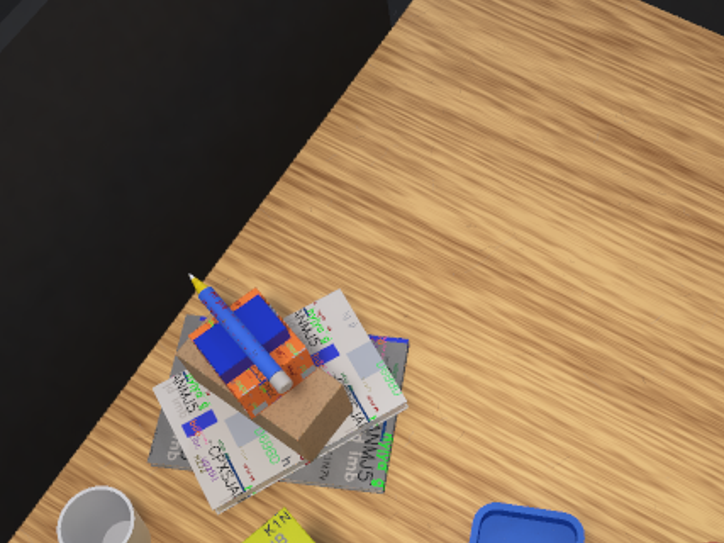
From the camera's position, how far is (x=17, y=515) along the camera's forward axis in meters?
1.33

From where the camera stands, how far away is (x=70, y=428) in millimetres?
1342

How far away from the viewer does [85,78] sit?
107.7cm

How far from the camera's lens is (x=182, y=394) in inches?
41.11

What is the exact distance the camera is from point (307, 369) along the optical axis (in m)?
0.95

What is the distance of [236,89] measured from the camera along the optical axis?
1.32 m

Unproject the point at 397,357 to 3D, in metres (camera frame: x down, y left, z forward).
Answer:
(0.083, -0.035, 1.052)

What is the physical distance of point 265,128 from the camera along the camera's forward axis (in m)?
1.42

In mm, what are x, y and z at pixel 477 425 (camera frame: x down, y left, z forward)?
(146, -109, 1025)

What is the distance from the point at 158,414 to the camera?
107.2 centimetres

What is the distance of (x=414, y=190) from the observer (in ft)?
3.76
